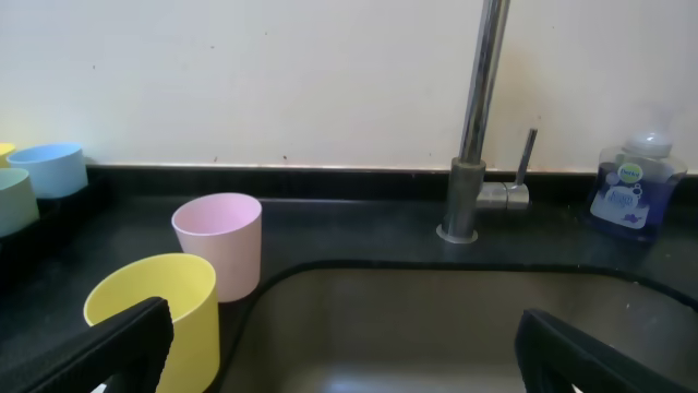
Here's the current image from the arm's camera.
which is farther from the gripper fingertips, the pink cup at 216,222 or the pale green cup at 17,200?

the pale green cup

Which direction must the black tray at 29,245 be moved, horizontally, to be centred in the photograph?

right

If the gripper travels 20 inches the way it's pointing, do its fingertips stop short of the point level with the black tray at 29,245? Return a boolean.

false

